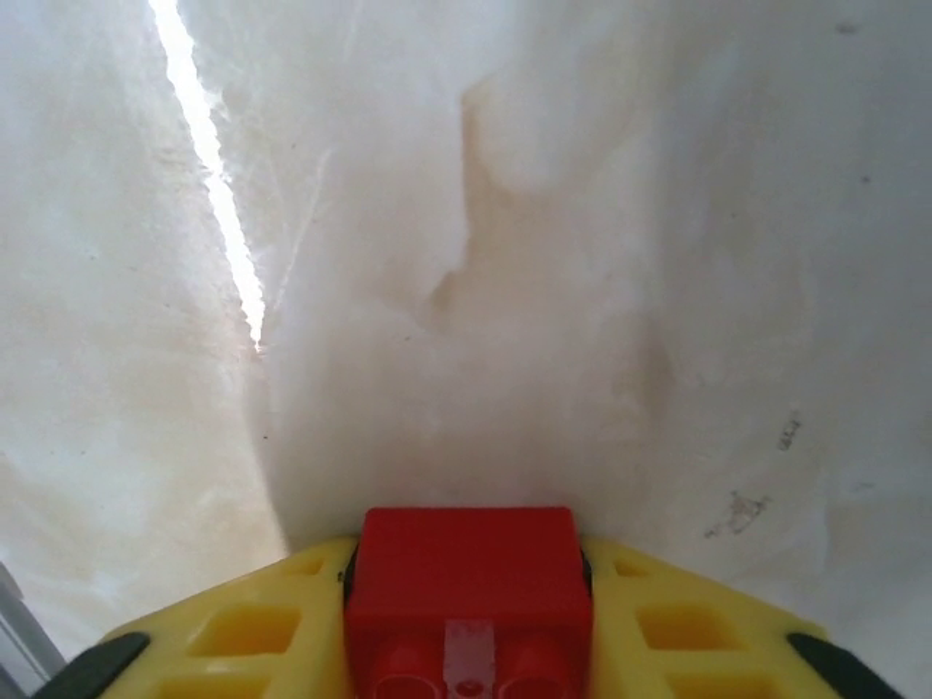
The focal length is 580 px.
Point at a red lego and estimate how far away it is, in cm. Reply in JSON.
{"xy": [471, 603], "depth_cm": 7.1}
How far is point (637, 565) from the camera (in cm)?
8.0
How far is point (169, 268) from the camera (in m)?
0.068
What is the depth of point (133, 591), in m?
0.097
